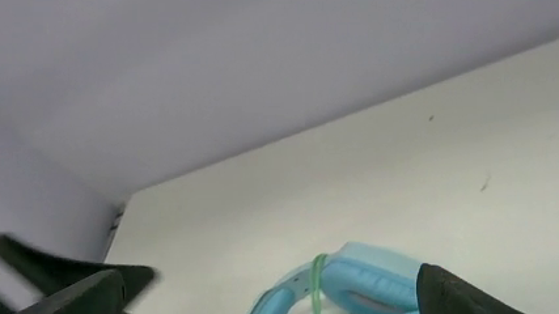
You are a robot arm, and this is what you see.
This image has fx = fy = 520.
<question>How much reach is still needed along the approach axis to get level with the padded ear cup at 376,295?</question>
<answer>Approximately 15.3 cm.</answer>
